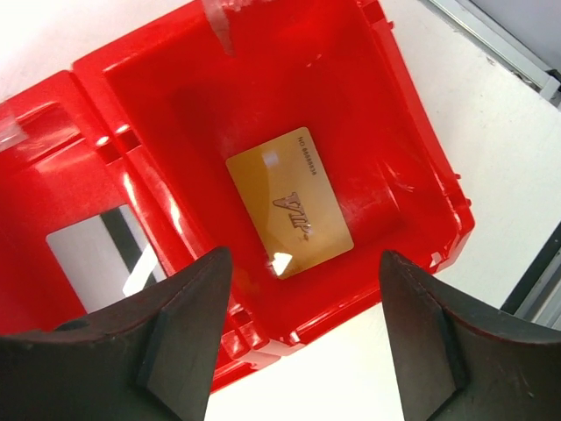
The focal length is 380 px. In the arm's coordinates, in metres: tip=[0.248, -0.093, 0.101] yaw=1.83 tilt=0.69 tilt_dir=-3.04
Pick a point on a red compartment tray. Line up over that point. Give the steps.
Red compartment tray: at (138, 123)
Going straight down, the gripper lands at: (286, 210)
Error right in the picture ≈ -0.064 m
Error up in the picture ≈ 0.051 m
Picture right, in the arm's axes = (cos(yaw), sin(yaw)) = (cos(1.83), sin(1.83)) = (-0.256, 0.967)
Picture up, in the arm's axes = (-sin(yaw), cos(yaw)) = (-0.967, -0.256)
Move = error right * picture right + error up * picture up = -0.064 * (-0.256, 0.967) + 0.051 * (-0.967, -0.256) = (-0.033, -0.075) m
Goal = tip + move = (0.248, -0.093) + (-0.033, -0.075) = (0.215, -0.168) m
Distance to move = sqrt((-0.033)^2 + (-0.075)^2) = 0.082 m
Lined up to begin with (within 0.02 m)? 0.082 >= 0.02, so no
